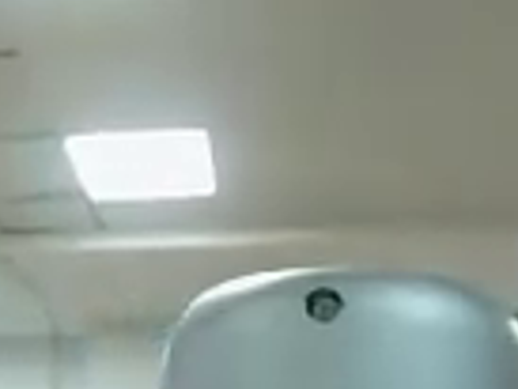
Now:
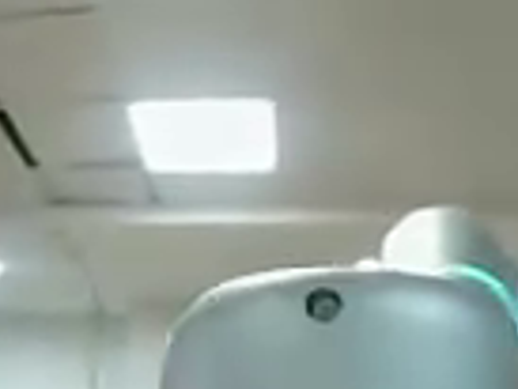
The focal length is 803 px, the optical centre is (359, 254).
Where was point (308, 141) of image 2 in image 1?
[244, 167]
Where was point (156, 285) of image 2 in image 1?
[109, 307]
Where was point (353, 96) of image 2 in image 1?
[287, 122]
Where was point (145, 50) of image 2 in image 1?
[77, 88]
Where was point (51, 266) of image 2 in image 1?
[4, 292]
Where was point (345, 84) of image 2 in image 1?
[278, 112]
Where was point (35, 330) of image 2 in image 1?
out of view
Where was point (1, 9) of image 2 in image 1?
out of view
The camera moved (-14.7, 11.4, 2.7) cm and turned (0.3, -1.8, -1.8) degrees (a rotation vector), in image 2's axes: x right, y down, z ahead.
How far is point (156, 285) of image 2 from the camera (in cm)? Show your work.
Same point in image 1: (109, 307)
Lens distortion: too large to triangulate
Estimated depth ≈ 483.7 cm
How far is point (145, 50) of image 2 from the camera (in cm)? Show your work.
Same point in image 1: (77, 88)
Lens distortion: too large to triangulate
Estimated depth ≈ 277.7 cm
